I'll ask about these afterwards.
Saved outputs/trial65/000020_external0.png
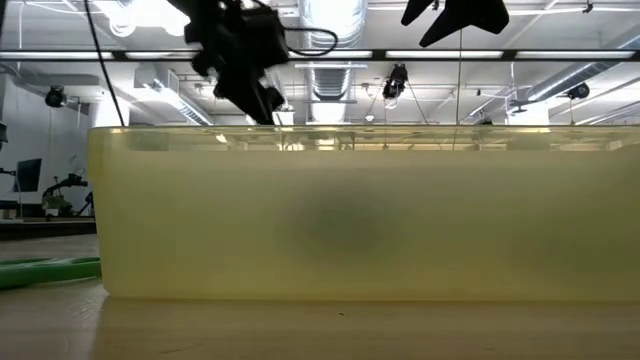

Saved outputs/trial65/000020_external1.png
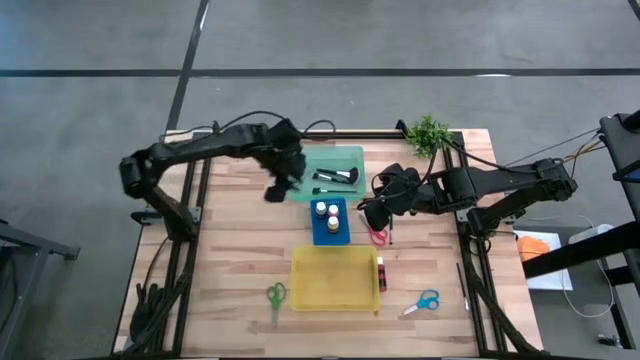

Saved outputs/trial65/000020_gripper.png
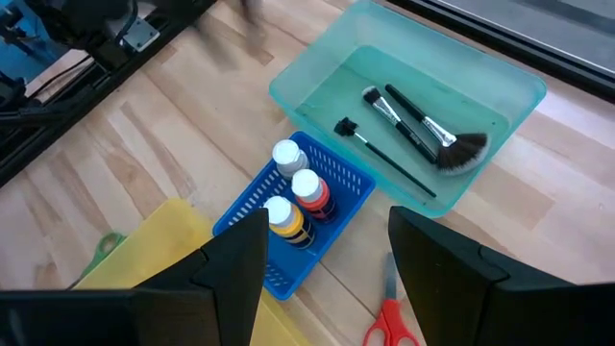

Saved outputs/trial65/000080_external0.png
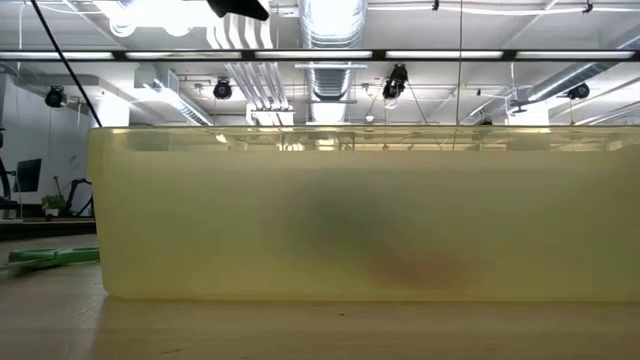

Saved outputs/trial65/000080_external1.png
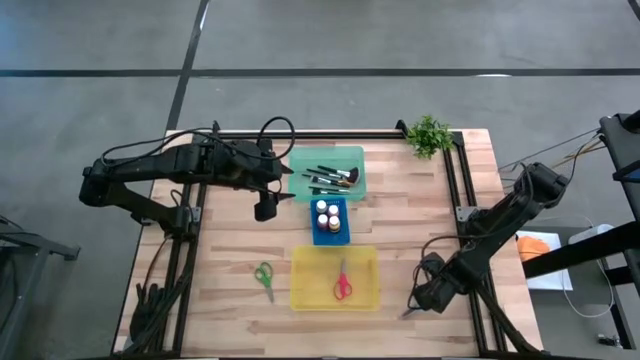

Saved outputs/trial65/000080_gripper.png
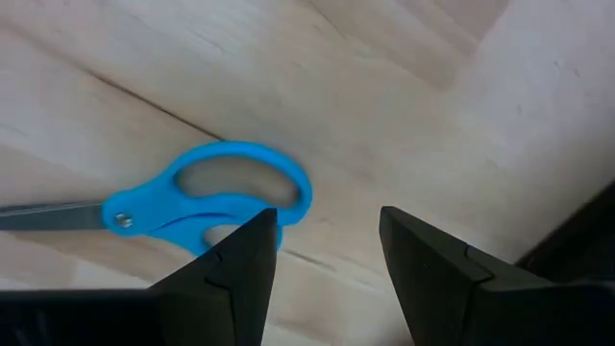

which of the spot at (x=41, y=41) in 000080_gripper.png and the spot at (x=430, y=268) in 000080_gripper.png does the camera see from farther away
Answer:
The spot at (x=41, y=41) in 000080_gripper.png
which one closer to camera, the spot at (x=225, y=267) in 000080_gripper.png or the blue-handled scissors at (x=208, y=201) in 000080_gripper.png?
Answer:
The spot at (x=225, y=267) in 000080_gripper.png
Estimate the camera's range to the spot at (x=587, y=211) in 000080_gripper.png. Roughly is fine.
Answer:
About 13 cm
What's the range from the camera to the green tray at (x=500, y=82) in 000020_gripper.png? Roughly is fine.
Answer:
About 35 cm
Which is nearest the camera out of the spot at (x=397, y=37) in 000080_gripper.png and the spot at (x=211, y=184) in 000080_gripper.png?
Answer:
The spot at (x=397, y=37) in 000080_gripper.png
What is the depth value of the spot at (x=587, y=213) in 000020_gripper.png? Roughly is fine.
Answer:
About 32 cm
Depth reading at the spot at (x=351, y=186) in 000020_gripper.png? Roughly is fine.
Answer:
About 37 cm
